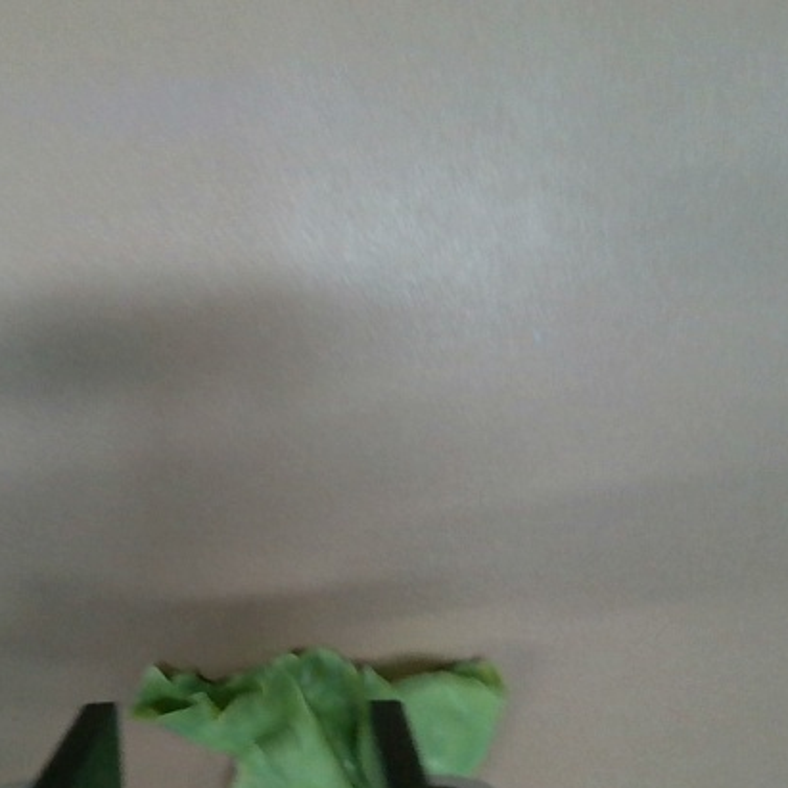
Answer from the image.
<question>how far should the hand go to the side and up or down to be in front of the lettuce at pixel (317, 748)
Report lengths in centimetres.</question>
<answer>1.9 to the right and 3.0 down</answer>
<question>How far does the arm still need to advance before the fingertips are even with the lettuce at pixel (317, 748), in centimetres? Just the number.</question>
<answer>5.1</answer>
